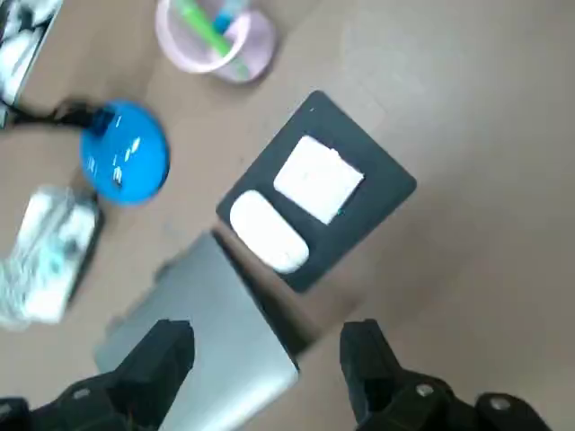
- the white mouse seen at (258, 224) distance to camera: 43 centimeters
